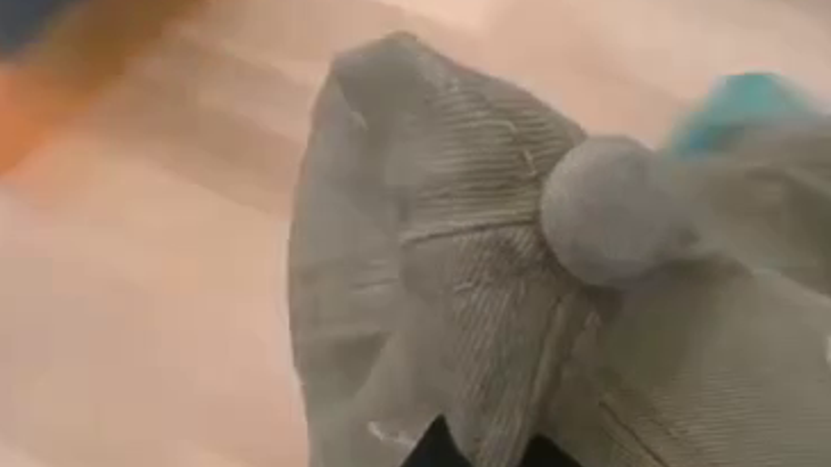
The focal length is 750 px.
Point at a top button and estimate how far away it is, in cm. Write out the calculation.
Location: (613, 201)
Edge pixels: (552, 250), (664, 180)
Apparent size = sqrt((664 - 552)^2 + (250 - 180)^2) = 132 px
Real size ≈ 1.6 cm
Depth = focal length * real size / apparent size = 750 * 1.6 / 132 = 9.1 cm
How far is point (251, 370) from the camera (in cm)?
43.7
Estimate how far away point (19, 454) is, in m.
0.464
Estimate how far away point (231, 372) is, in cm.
44.0
